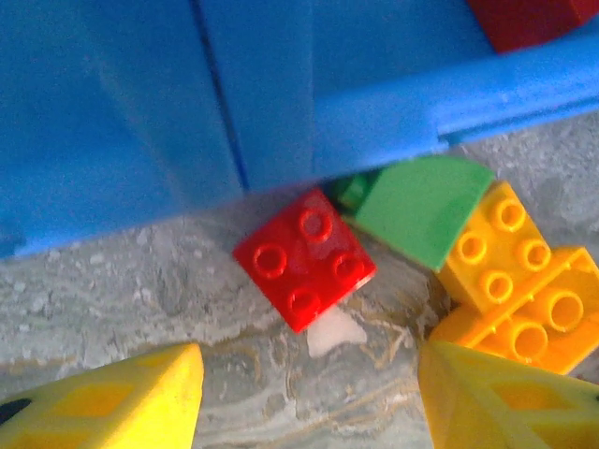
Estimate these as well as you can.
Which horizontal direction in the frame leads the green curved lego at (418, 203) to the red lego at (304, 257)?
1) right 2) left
2
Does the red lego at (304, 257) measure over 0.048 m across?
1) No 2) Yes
1
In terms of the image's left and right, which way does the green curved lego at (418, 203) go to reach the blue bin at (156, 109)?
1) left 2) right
1
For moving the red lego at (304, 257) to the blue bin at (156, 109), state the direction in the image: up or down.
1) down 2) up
2
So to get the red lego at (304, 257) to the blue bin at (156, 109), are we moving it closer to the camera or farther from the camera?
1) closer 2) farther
1
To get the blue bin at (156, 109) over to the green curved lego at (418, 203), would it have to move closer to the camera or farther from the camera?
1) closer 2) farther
2
